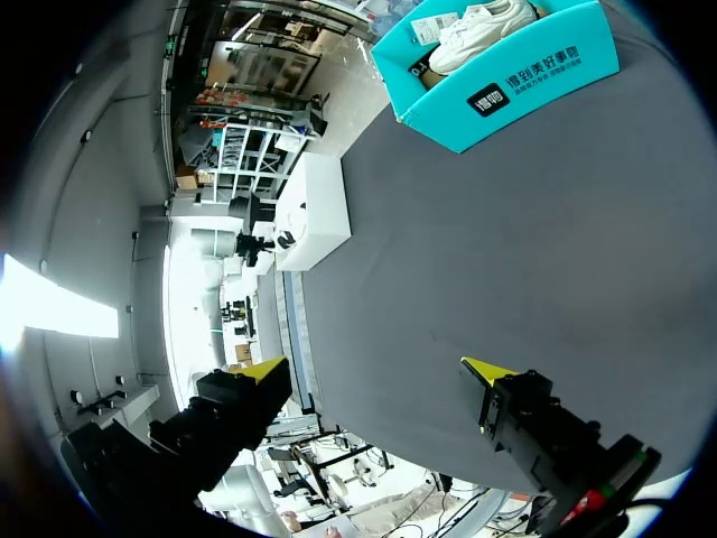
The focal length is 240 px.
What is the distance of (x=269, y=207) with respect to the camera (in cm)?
358.2

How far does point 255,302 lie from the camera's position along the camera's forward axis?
233.3 centimetres

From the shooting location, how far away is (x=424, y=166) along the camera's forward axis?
1.512 feet

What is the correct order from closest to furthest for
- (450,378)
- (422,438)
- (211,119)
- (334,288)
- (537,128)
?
(537,128), (450,378), (422,438), (334,288), (211,119)

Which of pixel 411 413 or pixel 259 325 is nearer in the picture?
pixel 411 413

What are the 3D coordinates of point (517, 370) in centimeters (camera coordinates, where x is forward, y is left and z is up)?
(30.7, -22.8, -15.2)

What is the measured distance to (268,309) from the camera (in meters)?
1.817

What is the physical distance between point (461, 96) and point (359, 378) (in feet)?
2.425

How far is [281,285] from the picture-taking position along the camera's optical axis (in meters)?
1.407

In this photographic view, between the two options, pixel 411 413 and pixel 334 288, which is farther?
pixel 334 288

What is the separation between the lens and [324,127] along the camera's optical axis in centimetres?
281.4

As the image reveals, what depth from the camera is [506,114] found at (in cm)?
27.1

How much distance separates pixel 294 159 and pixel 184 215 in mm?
2739

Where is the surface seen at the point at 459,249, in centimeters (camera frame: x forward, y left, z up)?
(40.3, -15.2, 4.8)

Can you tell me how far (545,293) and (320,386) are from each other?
0.950m

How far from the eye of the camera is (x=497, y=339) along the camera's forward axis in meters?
0.340

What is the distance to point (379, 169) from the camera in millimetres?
585

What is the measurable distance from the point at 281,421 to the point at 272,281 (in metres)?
1.400

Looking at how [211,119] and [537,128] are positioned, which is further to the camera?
[211,119]

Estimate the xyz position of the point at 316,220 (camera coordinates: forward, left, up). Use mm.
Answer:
(632, 165, 156)

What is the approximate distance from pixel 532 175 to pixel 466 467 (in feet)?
1.888

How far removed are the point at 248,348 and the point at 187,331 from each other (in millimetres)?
1307

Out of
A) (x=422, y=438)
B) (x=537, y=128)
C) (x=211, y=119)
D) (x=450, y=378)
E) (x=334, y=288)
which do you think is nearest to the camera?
(x=537, y=128)
